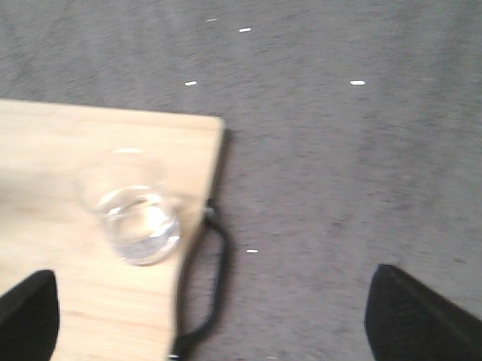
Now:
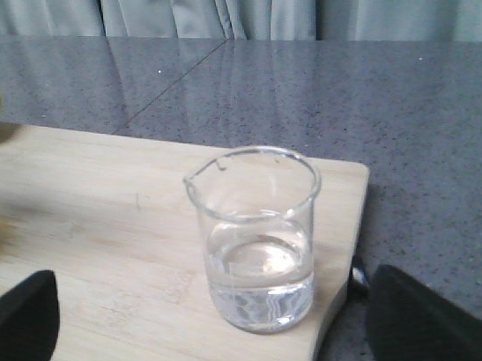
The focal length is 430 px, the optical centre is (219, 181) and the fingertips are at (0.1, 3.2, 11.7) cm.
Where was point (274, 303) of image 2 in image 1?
[151, 246]
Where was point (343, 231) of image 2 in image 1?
[199, 181]
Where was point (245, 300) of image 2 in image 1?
[132, 248]
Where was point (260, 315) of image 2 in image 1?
[143, 255]
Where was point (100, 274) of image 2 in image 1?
[29, 236]
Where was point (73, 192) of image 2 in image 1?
out of view
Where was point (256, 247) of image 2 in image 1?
[133, 210]
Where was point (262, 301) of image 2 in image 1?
[143, 247]
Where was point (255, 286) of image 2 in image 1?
[137, 239]
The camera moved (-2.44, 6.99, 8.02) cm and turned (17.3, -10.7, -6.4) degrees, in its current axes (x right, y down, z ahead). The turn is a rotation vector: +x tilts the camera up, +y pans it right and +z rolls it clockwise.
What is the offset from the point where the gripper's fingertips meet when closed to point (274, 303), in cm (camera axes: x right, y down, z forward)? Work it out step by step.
Match in image 1: (151, 246)
Lens distortion: small
With the camera's turn undone = (151, 246) rotated by (-17.3, 10.7, 6.4) degrees = (215, 383)
Shift in y = 383 - 303 = 80 px
Pixels from centre = 383 - 181 = 202 px
Depth = (focal length * move down - pixels from centre * move ahead) / shift = (430 * 6.99 - 202 * 8.02) / 80 = (3005.7 - 1620.04) / 80 = 1385.66 / 80 = 17.3 cm
Right of the camera = (x - centre x) * depth / focal length = (274 - 219) * 17.3 / 430 = 2.2 cm
Down from the camera = (y - centre y) * depth / focal length = (303 - 181) * 17.3 / 430 = 4.9 cm
From the fingertips = (right, down, depth) - fingertips = (2.2, 4.9, 17.3) - (0.1, 3.2, 11.7) = (2.1, 1.7, 5.6) cm
Between the fingers? no
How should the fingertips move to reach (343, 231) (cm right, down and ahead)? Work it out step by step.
Match in image 1: (199, 181)
Lens distortion: small
With the camera's turn undone = (199, 181) rotated by (-17.3, 10.7, 6.4) degrees = (274, 318)
Shift in y = 318 - 231 = 87 px
Pixels from centre = 318 - 181 = 137 px
Depth = (focal length * move down - pixels from centre * move ahead) / shift = (430 * 6.99 - 137 * 8.02) / 87 = (3005.7 - 1098.74) / 87 = 1906.96 / 87 = 21.9 cm
Right of the camera = (x - centre x) * depth / focal length = (343 - 219) * 21.9 / 430 = 6.3 cm
Down from the camera = (y - centre y) * depth / focal length = (231 - 181) * 21.9 / 430 = 2.5 cm
From the fingertips = (right, down, depth) - fingertips = (6.3, 2.5, 21.9) - (0.1, 3.2, 11.7) = (6.2, -0.7, 10.2) cm
Between the fingers? no
